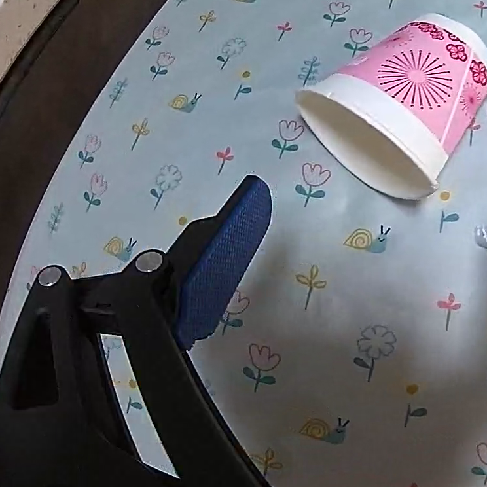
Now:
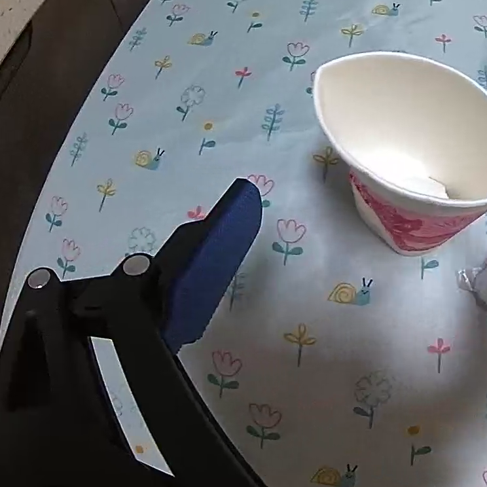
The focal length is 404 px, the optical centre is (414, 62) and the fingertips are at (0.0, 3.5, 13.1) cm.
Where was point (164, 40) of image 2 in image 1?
out of view
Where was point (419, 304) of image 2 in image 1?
[434, 256]
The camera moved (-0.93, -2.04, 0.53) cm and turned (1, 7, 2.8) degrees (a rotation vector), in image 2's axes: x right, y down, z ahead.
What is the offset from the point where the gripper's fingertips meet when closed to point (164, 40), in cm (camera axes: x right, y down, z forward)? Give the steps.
Same point in image 1: out of view, so can't triangulate
Estimated depth ~ 25.0 cm
Right of the camera ~ -18.0 cm
Down from the camera ~ -1.5 cm
From the fingertips = (right, down, depth) - fingertips = (-18.0, -1.5, 25.0) - (0.0, 3.5, 13.1) = (-18.0, -5.0, 11.9) cm
Between the fingers? no
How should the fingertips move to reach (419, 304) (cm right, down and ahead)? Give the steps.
Same point in image 1: (434, 256)
Lens distortion: too large to triangulate
Estimated depth ~ 16.5 cm
Right of the camera ~ 0.2 cm
Down from the camera ~ 11.4 cm
From the fingertips = (right, down, depth) - fingertips = (0.2, 11.4, 16.5) - (0.0, 3.5, 13.1) = (0.2, 7.9, 3.4) cm
Between the fingers? no
